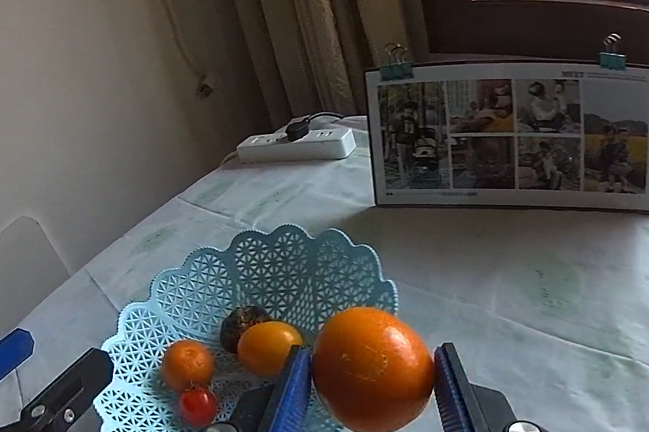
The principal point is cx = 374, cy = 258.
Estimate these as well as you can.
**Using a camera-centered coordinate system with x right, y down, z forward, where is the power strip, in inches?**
(-2.5, -5.8, 21.6)

